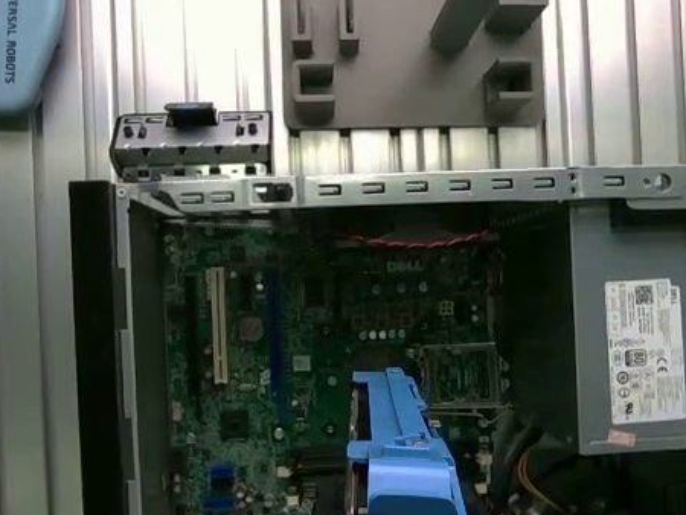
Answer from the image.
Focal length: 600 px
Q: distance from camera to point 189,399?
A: Its depth is about 0.450 m.
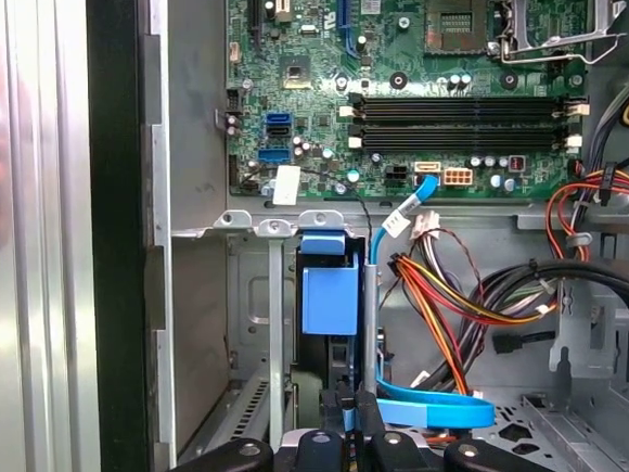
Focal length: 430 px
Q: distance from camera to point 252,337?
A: Its depth is about 0.331 m.
